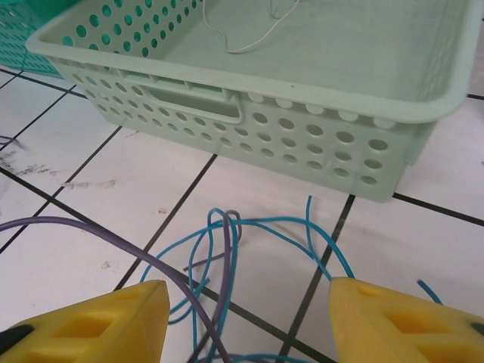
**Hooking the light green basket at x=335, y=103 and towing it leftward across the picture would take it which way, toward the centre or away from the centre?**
toward the centre

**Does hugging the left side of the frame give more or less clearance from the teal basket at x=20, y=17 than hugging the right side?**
less

